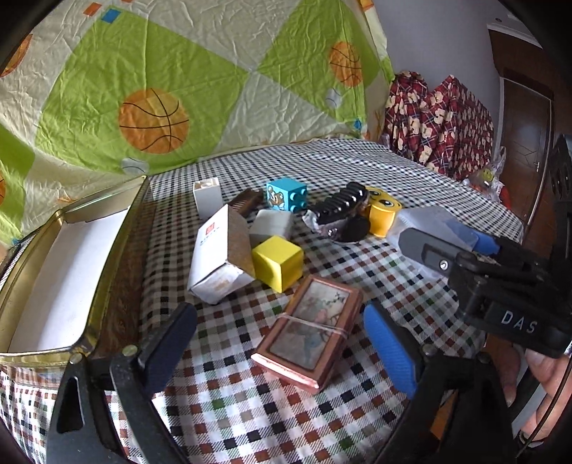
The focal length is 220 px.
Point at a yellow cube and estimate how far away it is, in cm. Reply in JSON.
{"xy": [279, 262], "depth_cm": 14.4}
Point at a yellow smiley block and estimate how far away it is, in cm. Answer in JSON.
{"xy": [383, 214], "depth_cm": 19.7}
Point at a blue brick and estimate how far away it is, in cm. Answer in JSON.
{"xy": [286, 195], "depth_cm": 23.7}
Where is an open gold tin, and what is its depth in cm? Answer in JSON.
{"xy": [107, 286], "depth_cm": 10.6}
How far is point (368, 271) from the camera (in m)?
0.171
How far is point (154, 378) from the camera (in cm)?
6.0
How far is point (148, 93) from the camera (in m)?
0.308
